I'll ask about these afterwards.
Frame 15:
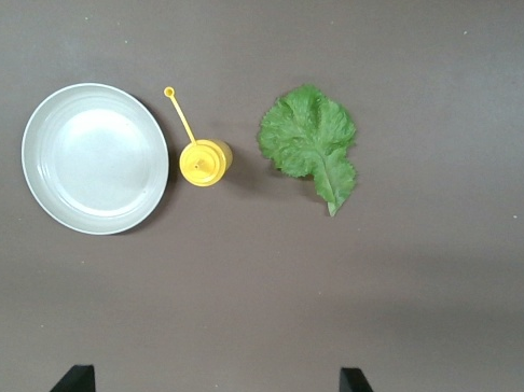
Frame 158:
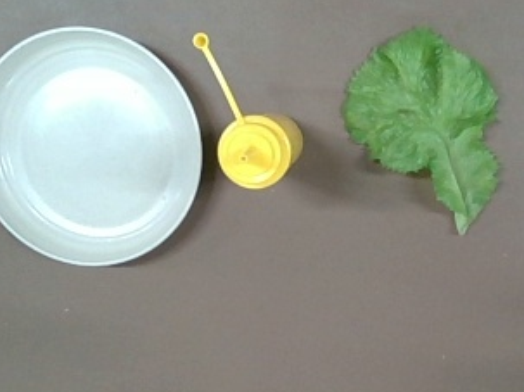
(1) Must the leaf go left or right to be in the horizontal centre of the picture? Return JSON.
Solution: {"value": "left"}
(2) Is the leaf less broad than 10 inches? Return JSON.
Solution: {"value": true}
